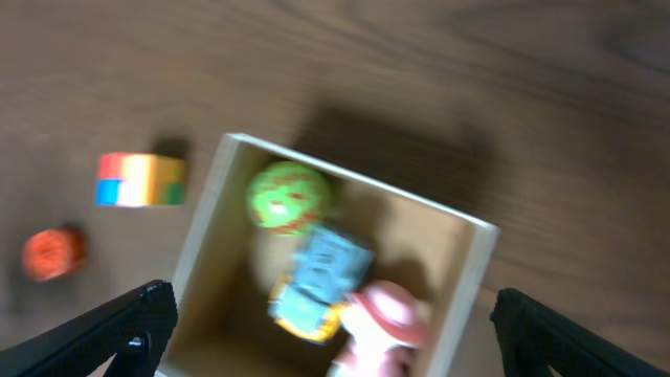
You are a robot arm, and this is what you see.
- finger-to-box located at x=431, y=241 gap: 231 millimetres
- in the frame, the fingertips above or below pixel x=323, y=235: Below
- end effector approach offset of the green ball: 172 millimetres
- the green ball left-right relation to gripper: Left
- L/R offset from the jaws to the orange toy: Left: 299 millimetres
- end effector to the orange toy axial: 228 millimetres
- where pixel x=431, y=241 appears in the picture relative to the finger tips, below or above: Above
